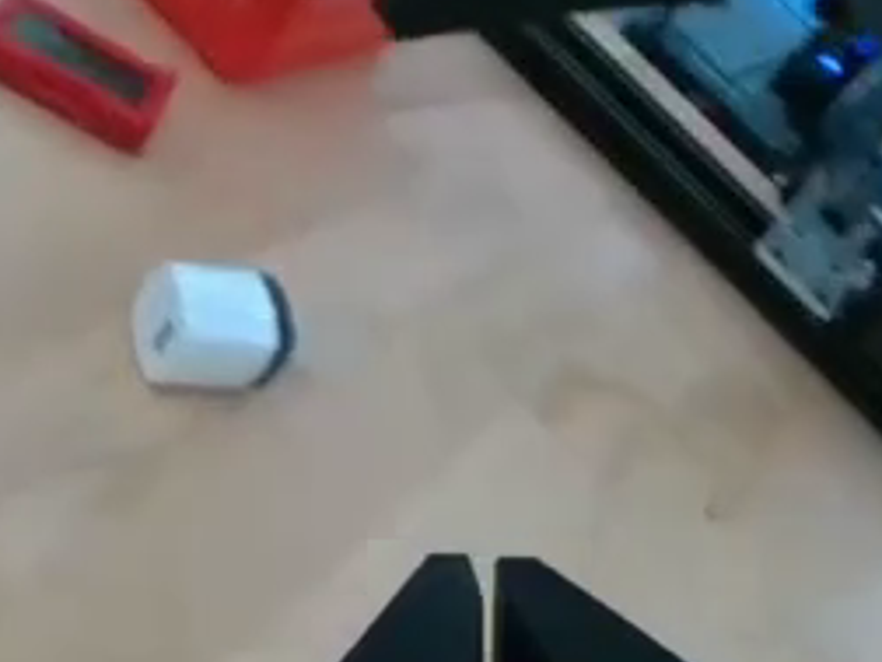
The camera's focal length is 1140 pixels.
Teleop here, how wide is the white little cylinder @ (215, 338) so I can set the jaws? 4.3 cm
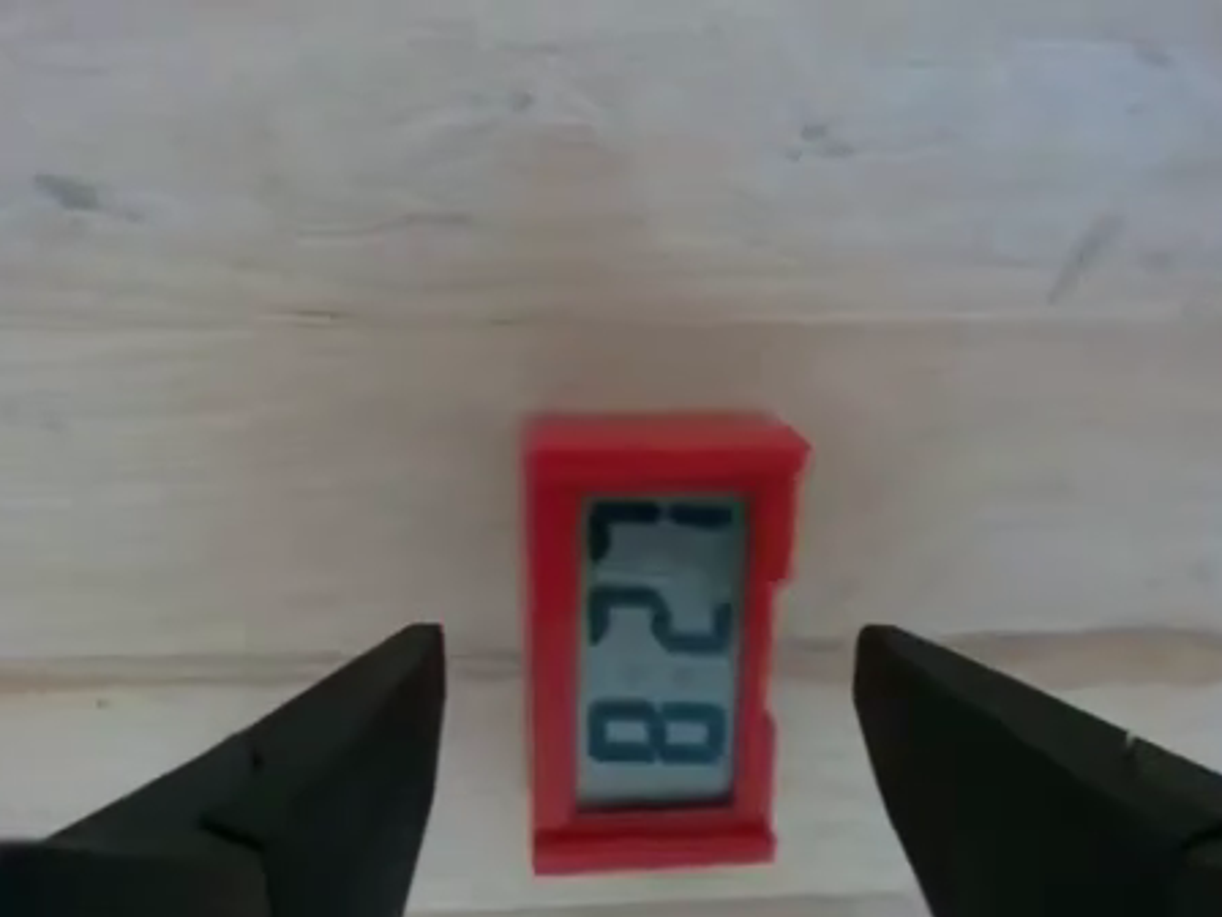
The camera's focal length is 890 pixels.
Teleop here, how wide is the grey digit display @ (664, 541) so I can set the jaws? 2.1 cm
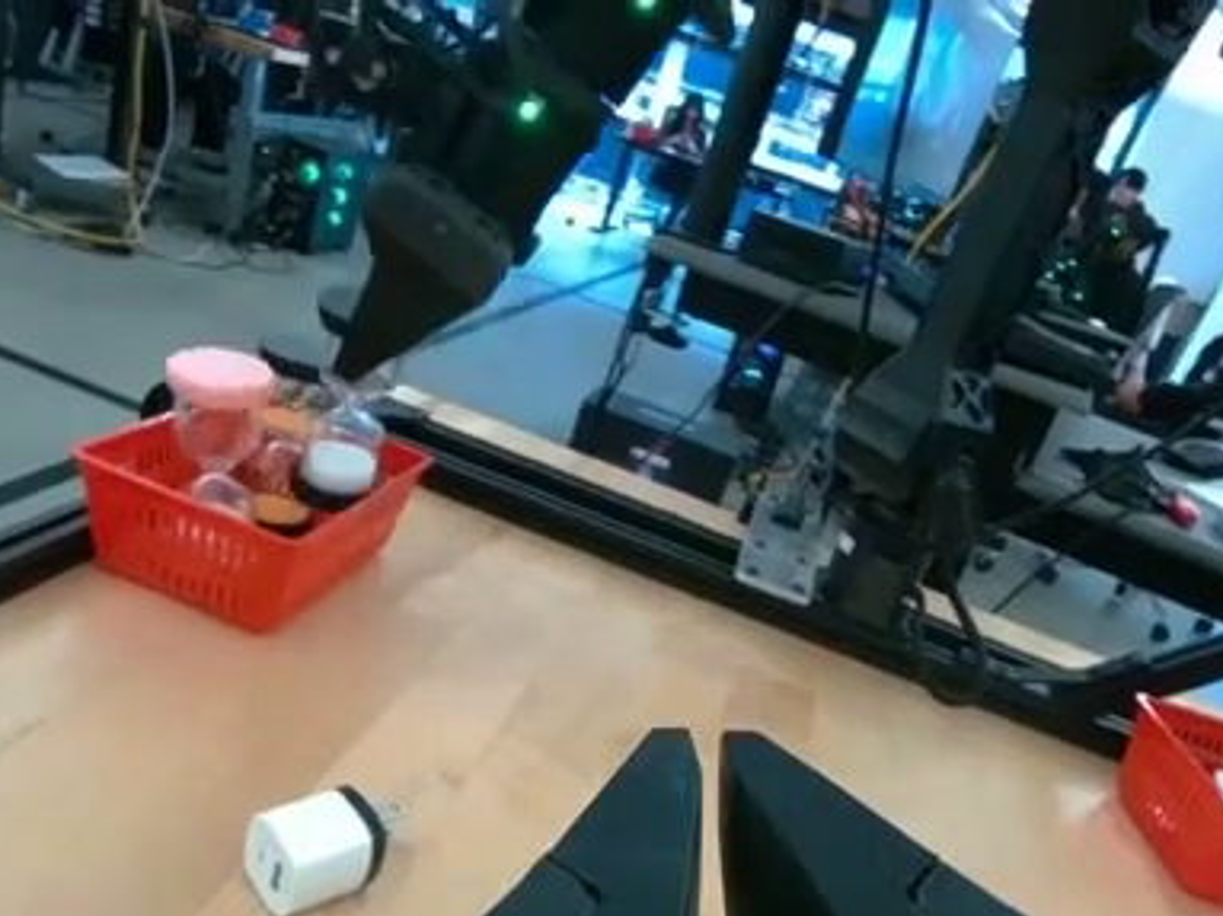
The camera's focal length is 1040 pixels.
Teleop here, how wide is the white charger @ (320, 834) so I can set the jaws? 3.3 cm
